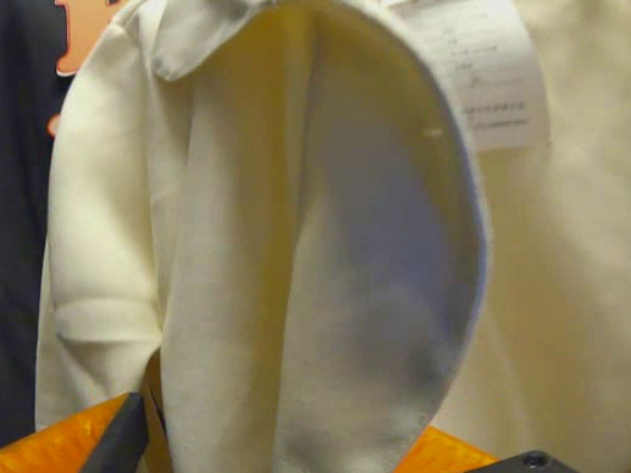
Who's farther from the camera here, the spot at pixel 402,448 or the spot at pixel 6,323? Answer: the spot at pixel 6,323
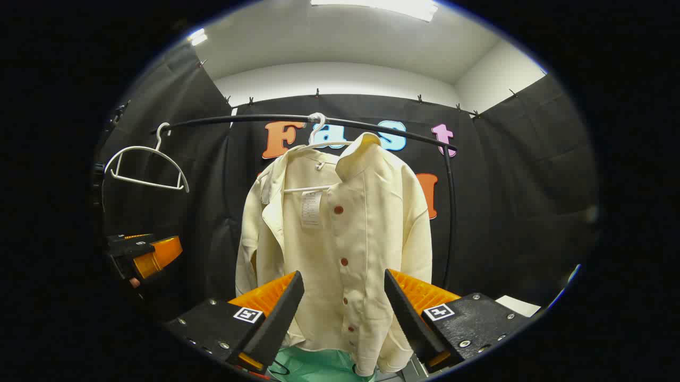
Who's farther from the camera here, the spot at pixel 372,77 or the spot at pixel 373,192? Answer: the spot at pixel 372,77
